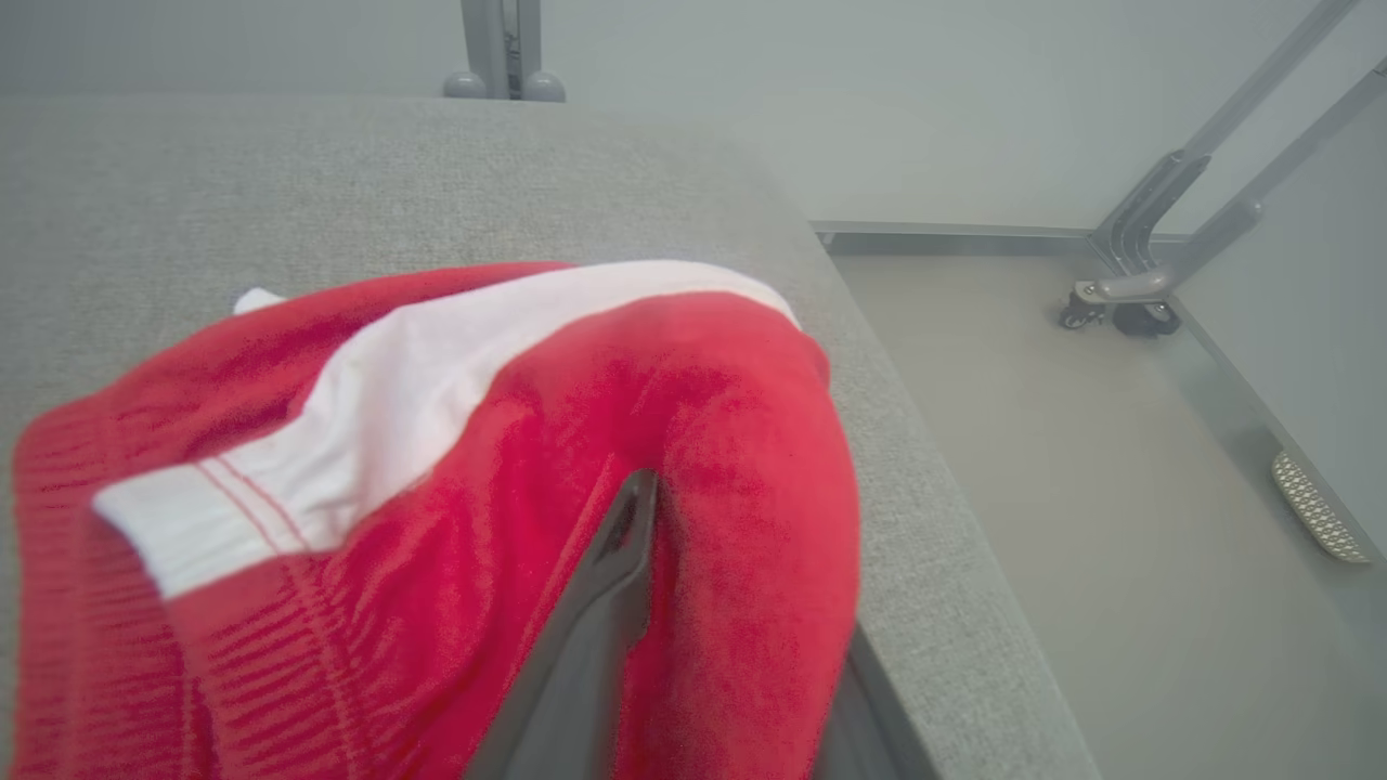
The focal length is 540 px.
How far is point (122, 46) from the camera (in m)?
0.410
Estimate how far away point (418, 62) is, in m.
0.484
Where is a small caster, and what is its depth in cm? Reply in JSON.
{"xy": [1149, 321], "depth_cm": 72.3}
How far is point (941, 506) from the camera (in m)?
0.194
